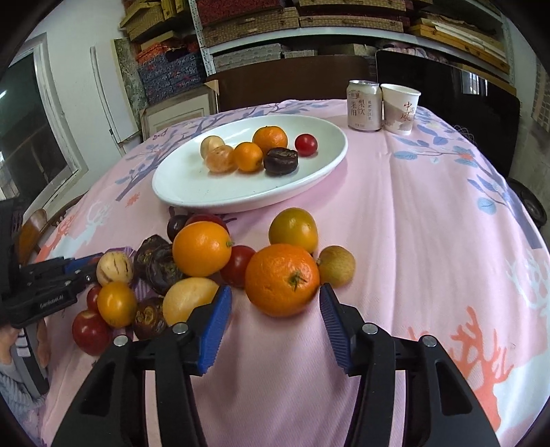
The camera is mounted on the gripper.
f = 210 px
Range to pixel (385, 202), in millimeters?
Approximately 187 mm.

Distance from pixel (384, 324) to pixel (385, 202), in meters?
About 0.122 m apart.

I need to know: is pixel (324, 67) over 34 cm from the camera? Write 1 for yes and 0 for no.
1

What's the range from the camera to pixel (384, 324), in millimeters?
Maybe 112 mm.

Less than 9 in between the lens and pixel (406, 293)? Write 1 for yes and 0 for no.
1

